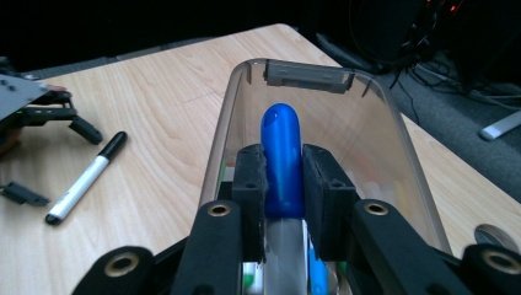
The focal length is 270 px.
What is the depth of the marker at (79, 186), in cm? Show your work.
Real size ≈ 13.0 cm
Edges: (49, 223), (125, 133)
Apparent size = √((125 - 49)² + (223 - 133)²) = 118 px
Depth = focal length × real size / apparent size = 270 × 13.0 / 118 = 29.7 cm
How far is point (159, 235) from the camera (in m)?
0.286
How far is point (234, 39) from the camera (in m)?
0.546
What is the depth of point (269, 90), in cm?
30.7
